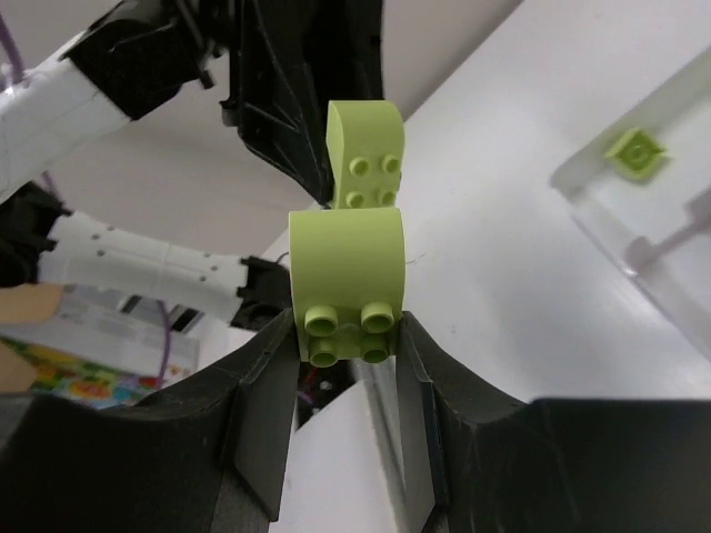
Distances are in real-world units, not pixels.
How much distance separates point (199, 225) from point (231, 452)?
0.780 meters

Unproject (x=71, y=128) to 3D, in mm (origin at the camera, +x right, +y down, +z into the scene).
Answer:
(-215, -99, 316)

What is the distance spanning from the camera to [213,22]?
274mm

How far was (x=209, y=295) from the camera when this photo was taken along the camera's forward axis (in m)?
0.476

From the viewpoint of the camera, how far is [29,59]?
0.545 meters

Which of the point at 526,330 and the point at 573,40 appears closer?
the point at 526,330

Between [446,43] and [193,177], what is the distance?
45.9cm

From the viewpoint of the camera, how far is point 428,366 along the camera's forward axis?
3.66 inches

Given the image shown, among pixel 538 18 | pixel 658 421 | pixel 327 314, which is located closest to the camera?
pixel 658 421

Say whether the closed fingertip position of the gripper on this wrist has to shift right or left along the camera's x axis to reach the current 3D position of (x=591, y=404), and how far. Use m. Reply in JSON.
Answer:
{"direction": "right", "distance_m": 0.024}

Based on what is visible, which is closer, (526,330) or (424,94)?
(526,330)

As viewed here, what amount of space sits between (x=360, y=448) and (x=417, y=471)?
0.416m

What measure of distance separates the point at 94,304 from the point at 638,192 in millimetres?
840

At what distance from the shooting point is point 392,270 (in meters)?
0.120

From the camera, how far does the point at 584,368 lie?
34.2cm

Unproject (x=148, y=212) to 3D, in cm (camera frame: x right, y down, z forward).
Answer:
(-37.7, -8.8, 75.3)

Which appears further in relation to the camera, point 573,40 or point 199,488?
point 573,40

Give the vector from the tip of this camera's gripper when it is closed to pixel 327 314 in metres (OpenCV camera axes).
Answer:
(-0.005, -0.005, -0.029)

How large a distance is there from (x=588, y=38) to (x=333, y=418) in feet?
1.755

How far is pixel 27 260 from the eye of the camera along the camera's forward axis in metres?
0.396

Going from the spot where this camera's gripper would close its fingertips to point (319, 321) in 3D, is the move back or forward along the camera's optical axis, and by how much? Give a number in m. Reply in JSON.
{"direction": "back", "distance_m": 0.024}

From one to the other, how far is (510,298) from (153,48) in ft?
1.165

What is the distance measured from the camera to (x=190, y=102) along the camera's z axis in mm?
647

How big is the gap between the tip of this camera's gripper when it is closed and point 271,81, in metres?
0.142

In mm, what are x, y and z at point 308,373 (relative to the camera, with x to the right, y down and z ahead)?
(-75, 145, 574)

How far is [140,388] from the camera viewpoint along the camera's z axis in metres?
0.791

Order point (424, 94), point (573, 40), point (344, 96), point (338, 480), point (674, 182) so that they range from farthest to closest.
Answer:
point (424, 94), point (573, 40), point (338, 480), point (674, 182), point (344, 96)
